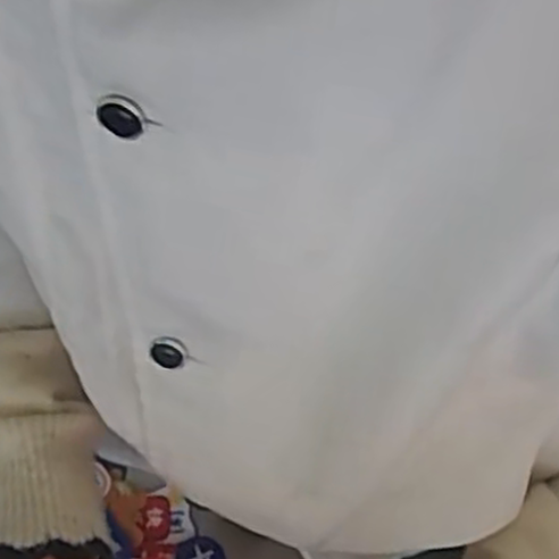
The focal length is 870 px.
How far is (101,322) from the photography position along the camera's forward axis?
32.9cm

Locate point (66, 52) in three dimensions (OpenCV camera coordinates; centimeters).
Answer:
(-5.7, -6.1, 23.7)

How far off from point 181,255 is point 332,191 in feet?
0.205

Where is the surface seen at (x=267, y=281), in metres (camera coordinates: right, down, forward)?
(-0.004, 0.001, 0.277)

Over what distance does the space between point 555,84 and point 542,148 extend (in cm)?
1.6

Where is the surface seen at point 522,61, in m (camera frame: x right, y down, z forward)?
(0.057, -0.051, 0.202)

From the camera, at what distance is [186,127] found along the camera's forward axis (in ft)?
0.796

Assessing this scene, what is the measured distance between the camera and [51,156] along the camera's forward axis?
0.289 m

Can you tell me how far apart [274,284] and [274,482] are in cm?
10.4

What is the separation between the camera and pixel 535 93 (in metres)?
0.205

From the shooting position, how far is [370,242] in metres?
0.250

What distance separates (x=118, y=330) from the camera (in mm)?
330

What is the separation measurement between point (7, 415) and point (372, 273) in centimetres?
18.9

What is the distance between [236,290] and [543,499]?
0.161m

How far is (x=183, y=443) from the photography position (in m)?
0.356

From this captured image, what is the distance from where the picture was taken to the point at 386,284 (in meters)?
0.257

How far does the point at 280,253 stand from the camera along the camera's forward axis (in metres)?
0.267

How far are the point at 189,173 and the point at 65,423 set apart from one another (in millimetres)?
163
